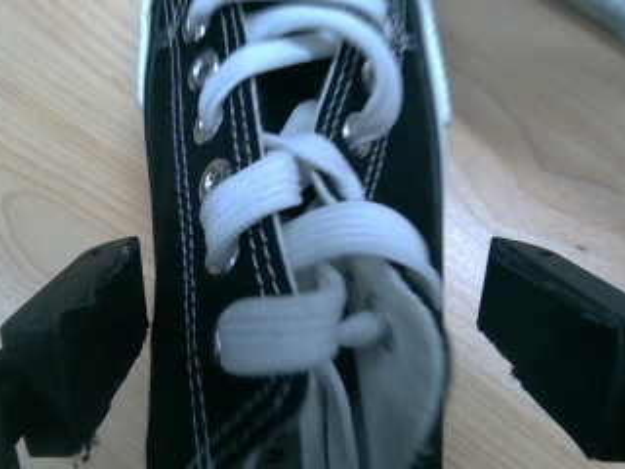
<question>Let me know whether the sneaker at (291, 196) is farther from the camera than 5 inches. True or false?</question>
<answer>false</answer>
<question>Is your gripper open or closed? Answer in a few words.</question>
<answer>It is open</answer>
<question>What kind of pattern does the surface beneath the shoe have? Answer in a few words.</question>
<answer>Light wood grain</answer>
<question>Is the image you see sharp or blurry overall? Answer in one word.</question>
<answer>Blurry</answer>
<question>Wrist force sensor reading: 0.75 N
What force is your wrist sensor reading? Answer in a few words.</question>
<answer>0.75 N</answer>
